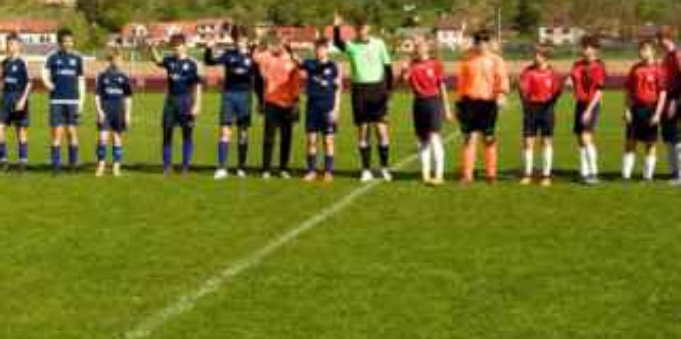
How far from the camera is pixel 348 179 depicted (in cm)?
1559

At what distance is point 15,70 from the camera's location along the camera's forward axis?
1633 centimetres

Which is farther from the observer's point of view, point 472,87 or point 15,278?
point 472,87

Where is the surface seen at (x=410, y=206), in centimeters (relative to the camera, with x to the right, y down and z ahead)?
(80, 42, 1279)

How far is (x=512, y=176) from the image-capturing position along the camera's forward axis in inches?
625

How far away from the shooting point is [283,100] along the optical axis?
15645mm

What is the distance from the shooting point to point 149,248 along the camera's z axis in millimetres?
10287

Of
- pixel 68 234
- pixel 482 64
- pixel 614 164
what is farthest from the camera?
pixel 614 164

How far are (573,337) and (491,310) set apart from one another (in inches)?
35.0

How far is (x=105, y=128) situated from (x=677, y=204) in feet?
26.2

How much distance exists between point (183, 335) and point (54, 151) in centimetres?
952

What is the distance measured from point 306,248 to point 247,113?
19.9 feet

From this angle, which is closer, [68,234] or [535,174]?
[68,234]

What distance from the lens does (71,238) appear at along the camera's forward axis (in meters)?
10.9

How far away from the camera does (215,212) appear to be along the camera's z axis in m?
12.4

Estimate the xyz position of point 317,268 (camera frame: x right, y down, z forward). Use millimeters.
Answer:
(-188, 806, 9294)

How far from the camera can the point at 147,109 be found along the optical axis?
113 feet

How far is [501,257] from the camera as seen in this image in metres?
9.67

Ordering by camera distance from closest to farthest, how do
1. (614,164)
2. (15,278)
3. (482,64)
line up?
1. (15,278)
2. (482,64)
3. (614,164)

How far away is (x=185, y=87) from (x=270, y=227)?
5.11 metres

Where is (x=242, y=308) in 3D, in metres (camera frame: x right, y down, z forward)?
(-0.67, 0.96, 7.91)

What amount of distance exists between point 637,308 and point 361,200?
19.5ft
